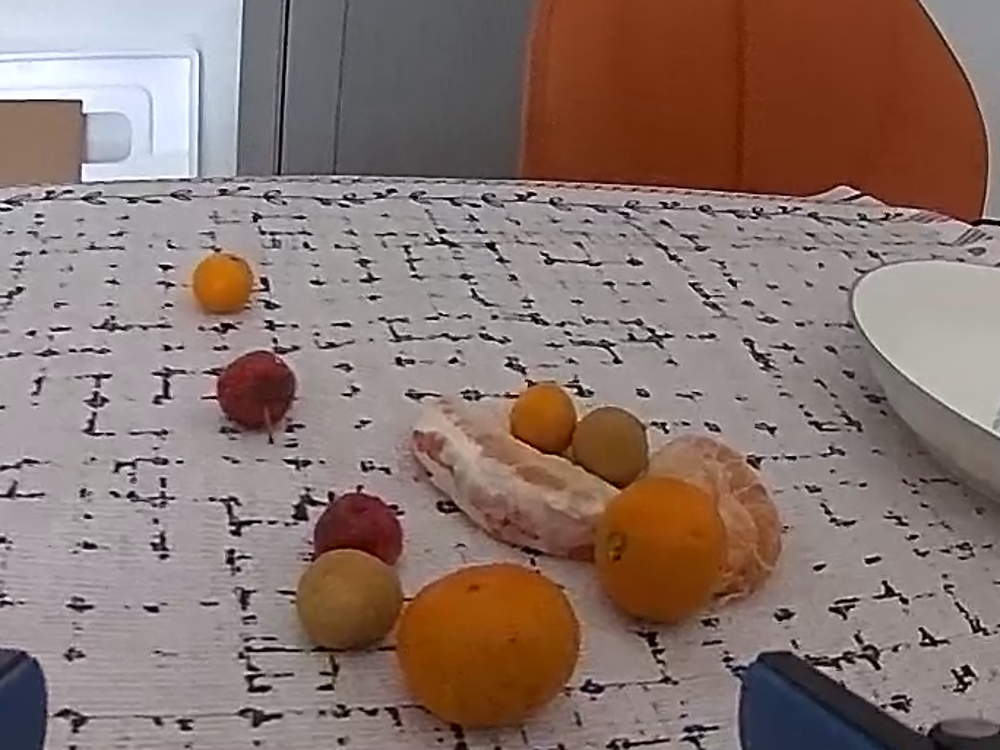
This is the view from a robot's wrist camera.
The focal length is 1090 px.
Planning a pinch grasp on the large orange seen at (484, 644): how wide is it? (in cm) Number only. 4.4
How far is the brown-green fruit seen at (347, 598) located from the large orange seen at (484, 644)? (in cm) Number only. 4.2
